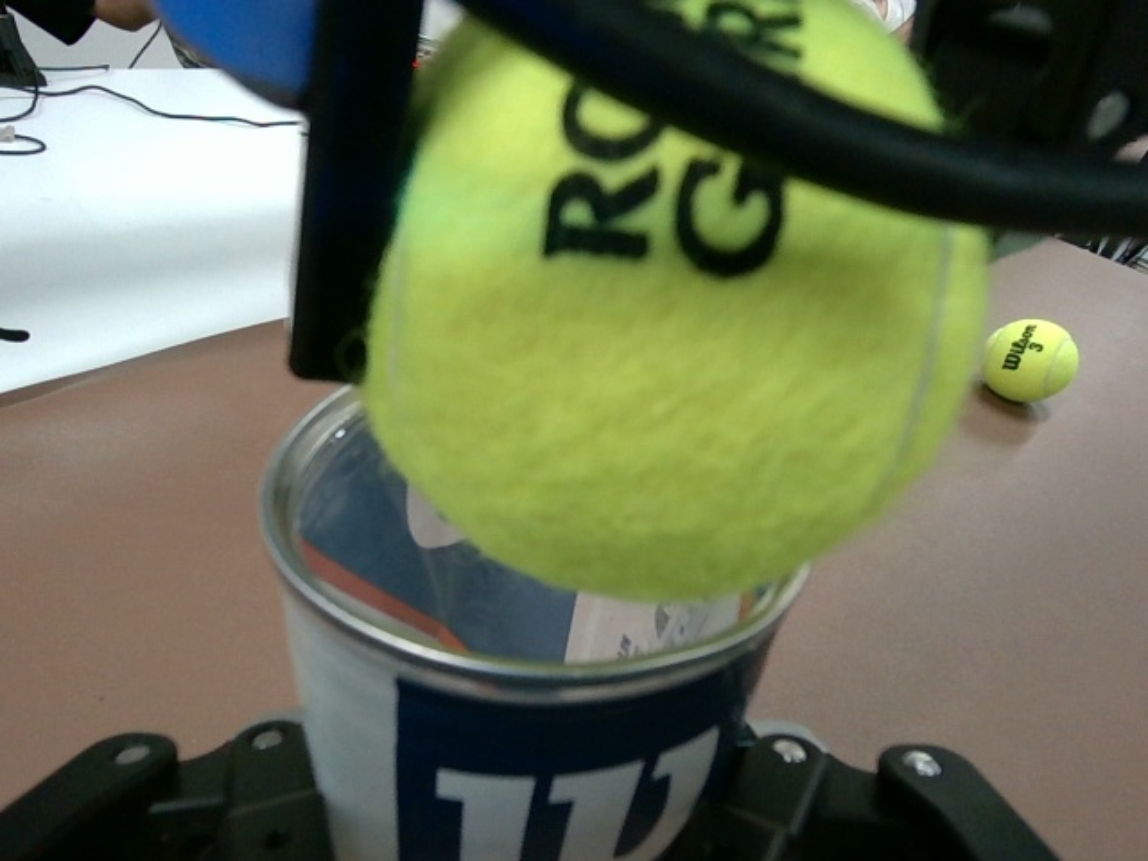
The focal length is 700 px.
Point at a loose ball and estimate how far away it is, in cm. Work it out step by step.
Pixel: (1032, 359)
Opposite edges: (1030, 320), (1030, 402)
Apparent size = 402 - 320 = 82 px
Physical size ≈ 6.5 cm
Distance from the camera = focal length * physical size / apparent size = 700 * 6.5 / 82 = 55.5 cm
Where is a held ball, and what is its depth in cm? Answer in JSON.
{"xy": [673, 305], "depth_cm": 6.5}
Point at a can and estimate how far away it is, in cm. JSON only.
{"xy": [540, 720], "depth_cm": 7.6}
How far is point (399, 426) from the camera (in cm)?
7.7
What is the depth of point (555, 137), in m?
0.063
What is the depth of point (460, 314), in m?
0.068
